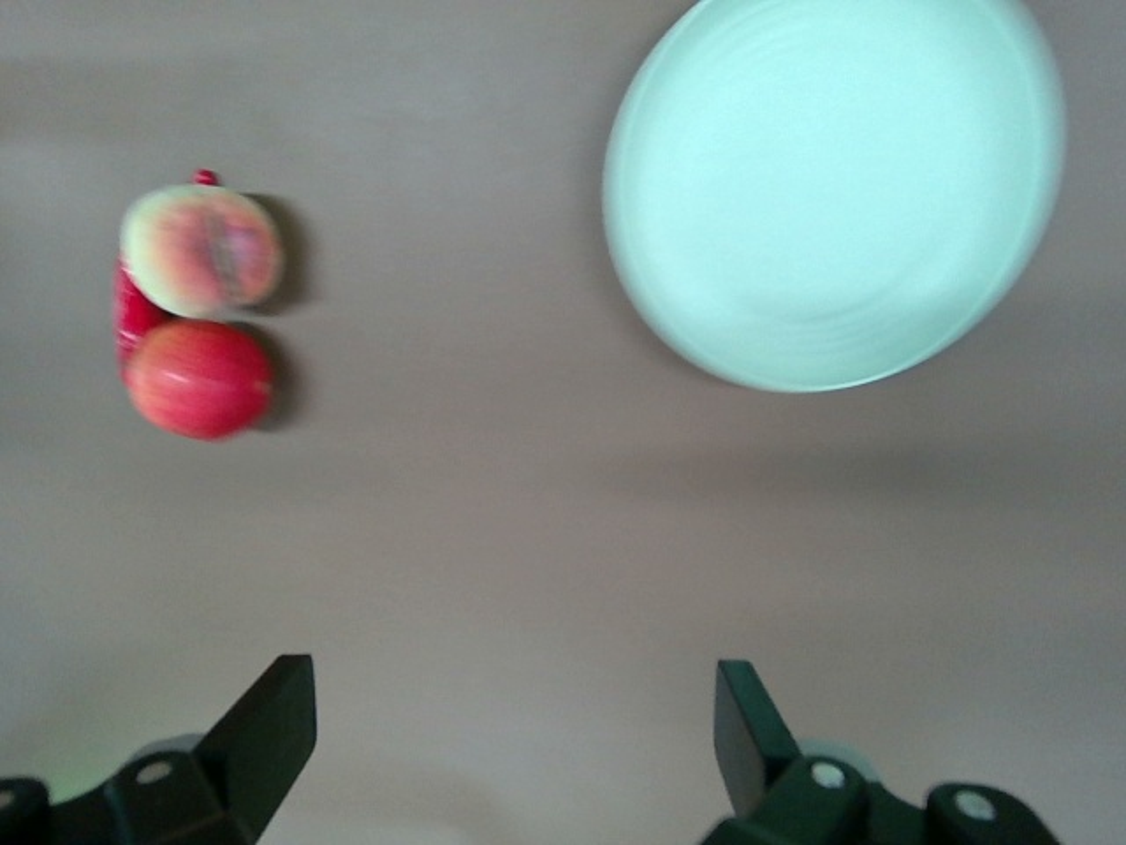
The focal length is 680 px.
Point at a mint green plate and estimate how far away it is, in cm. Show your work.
Location: (831, 183)
Opposite edges: (604, 195), (1054, 195)
Size in the image = 1054 - 604 = 450 px
Physical size ≈ 24.3 cm
Depth = focal length * physical size / size in the image = 680 * 24.3 / 450 = 36.7 cm
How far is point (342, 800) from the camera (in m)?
0.591
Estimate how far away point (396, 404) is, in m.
0.464
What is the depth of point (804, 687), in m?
0.488
